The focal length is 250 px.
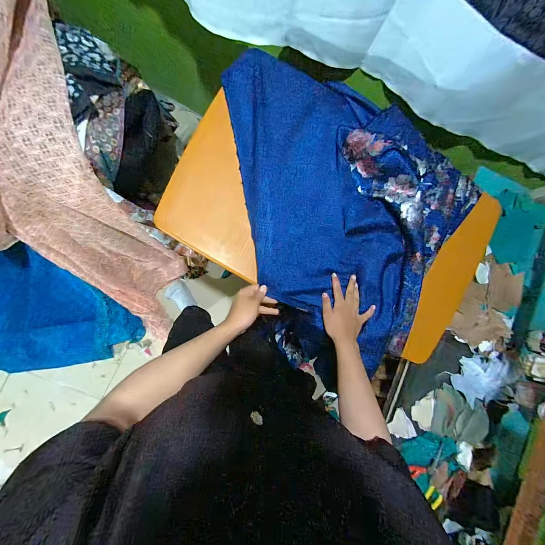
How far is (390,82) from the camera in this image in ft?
2.258

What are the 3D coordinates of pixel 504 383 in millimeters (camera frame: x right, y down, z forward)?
(671, 320, 715)

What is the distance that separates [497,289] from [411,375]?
393 millimetres

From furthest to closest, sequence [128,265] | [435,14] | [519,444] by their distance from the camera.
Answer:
[128,265] > [519,444] > [435,14]

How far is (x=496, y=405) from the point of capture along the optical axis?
2.396 ft

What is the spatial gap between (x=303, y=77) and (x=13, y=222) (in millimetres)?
892

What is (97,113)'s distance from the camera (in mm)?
605

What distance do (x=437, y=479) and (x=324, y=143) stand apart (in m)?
0.925

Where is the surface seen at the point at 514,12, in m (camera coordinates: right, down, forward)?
(0.429, -0.462, 0.440)

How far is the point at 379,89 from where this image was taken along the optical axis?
2.367 ft

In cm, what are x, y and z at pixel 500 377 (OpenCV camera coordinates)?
(65.1, 30.0, 70.6)

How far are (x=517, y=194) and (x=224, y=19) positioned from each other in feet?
3.147

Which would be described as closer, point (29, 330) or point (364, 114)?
point (364, 114)

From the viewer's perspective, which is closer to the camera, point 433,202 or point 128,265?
point 433,202

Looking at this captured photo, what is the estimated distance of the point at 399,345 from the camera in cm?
59.9

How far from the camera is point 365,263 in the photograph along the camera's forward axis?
0.569 meters

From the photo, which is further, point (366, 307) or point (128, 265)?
point (128, 265)

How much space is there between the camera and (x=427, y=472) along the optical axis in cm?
67.8

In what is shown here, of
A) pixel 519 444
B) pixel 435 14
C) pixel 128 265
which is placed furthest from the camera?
pixel 128 265

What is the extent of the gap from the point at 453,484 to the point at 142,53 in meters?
1.720

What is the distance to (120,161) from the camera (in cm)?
67.5

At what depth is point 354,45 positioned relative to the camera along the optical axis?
629 millimetres

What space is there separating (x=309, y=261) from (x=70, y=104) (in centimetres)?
65.0
